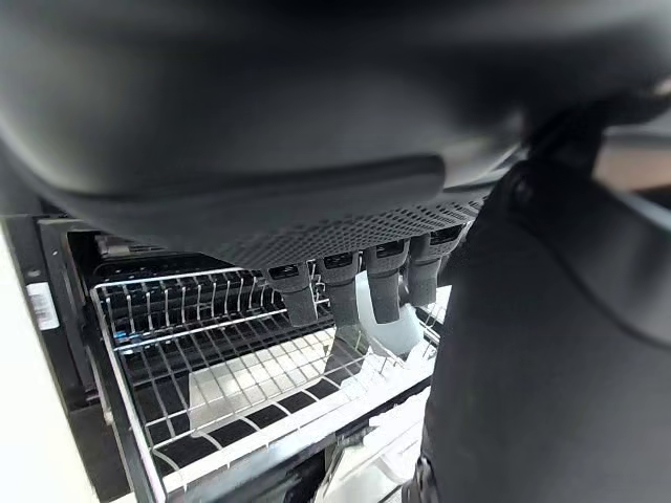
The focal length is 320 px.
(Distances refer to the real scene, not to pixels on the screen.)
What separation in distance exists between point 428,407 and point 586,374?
46mm

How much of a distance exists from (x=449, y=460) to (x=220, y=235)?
8.1 cm

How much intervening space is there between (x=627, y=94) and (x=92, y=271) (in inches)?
21.27

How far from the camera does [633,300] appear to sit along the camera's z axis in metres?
0.052

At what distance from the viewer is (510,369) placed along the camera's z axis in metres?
0.066

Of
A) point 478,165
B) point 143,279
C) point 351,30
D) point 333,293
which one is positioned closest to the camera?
point 351,30

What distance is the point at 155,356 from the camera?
1.559ft

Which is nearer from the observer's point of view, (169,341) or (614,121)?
(614,121)

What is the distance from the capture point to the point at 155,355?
47.7cm

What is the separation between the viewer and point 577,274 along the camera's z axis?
5.6cm

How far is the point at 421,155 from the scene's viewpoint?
0.060 metres

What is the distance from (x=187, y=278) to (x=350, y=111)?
0.523 metres

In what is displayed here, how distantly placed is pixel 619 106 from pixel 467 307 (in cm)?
4.6

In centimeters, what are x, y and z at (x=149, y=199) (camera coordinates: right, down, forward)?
(-3.5, -1.1, 5.5)

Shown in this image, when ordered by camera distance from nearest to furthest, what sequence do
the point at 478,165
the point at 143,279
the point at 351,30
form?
the point at 351,30 → the point at 478,165 → the point at 143,279

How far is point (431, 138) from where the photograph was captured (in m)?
0.058

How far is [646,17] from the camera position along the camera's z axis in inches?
1.83

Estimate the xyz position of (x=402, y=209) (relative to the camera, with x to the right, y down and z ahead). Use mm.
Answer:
(11, -12, 69)

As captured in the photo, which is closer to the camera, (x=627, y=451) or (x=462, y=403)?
(x=627, y=451)

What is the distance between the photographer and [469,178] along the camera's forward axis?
0.221 ft

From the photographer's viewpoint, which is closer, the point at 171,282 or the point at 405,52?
the point at 405,52

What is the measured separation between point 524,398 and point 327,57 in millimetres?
72

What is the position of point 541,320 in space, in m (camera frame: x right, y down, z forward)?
(0.037, 0.011, 0.061)
